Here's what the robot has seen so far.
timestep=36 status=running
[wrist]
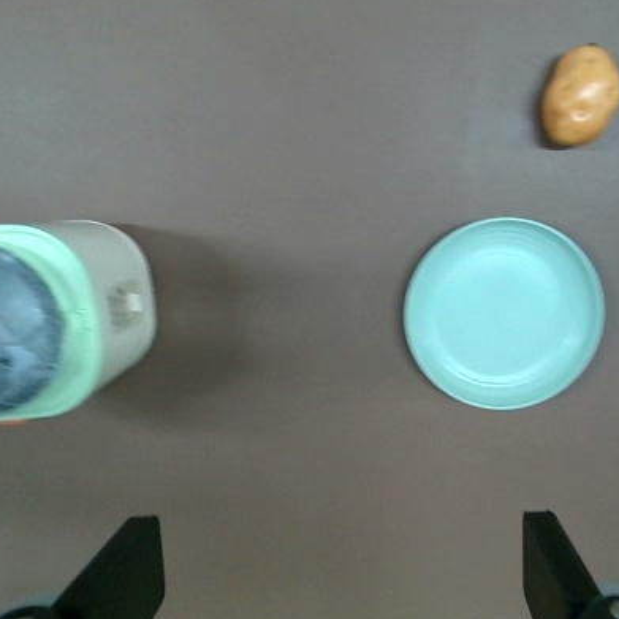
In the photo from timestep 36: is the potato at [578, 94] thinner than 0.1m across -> yes
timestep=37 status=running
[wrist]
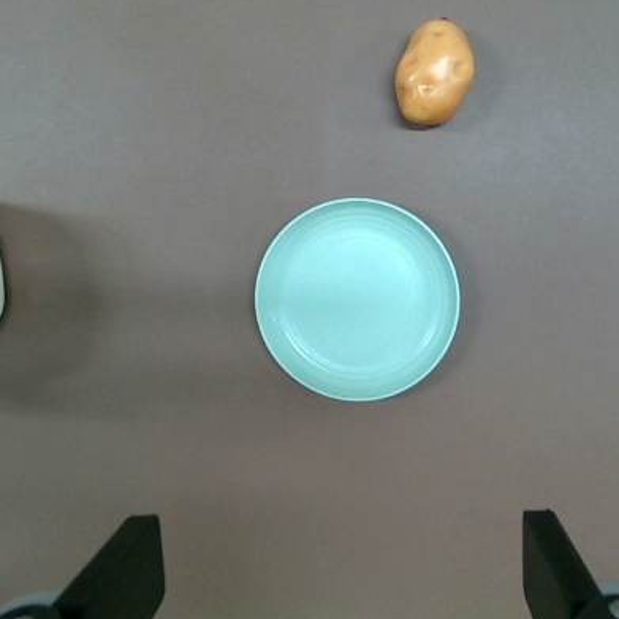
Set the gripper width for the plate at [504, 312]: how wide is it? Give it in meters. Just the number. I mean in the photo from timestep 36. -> 0.204
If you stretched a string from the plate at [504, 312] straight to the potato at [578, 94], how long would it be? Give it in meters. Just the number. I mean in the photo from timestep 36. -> 0.222
